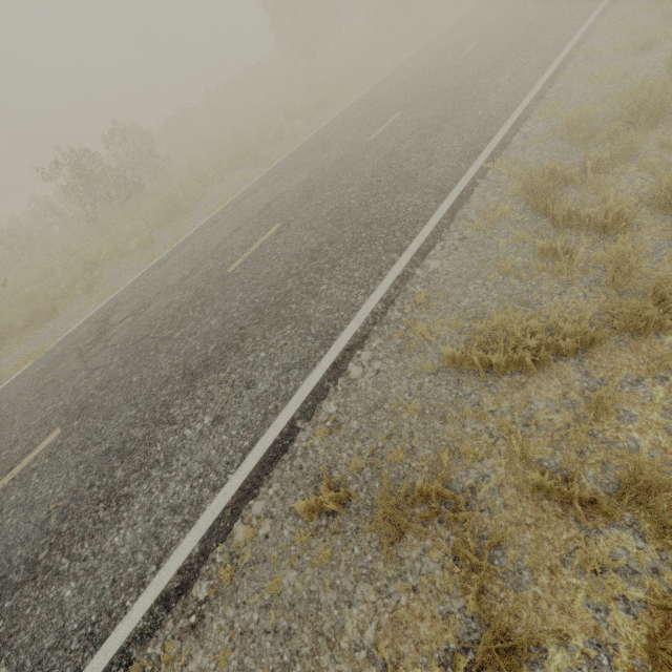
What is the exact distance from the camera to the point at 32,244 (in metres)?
15.0

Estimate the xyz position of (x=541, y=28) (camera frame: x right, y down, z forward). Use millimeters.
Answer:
(6758, -10112, 11062)

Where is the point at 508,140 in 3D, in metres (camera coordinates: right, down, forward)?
(3.76, -4.26, 7.30)

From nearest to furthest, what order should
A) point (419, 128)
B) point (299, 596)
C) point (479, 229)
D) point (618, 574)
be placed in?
point (618, 574)
point (299, 596)
point (479, 229)
point (419, 128)

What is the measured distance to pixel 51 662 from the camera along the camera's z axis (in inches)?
131

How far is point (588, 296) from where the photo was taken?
419 cm

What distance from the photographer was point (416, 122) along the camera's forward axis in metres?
9.29

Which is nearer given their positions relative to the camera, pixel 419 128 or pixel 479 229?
pixel 479 229

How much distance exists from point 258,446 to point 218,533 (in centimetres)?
100

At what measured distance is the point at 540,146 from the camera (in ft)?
22.4

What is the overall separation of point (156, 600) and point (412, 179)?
8038mm

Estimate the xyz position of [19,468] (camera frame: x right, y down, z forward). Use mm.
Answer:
(-5013, 2103, 5320)

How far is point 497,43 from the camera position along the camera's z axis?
37.8ft

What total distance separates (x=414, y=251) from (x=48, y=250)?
1624cm

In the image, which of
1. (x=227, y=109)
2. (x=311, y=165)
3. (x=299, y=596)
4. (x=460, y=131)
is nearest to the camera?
(x=299, y=596)

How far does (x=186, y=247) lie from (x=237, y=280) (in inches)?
135

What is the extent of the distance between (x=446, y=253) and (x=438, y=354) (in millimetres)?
2097

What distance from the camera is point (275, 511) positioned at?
12.3 ft

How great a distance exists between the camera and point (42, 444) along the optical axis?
18.1ft

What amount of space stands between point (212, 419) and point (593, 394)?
4460mm

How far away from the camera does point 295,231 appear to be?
293 inches

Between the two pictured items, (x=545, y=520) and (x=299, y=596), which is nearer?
(x=545, y=520)

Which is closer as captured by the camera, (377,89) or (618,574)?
(618,574)
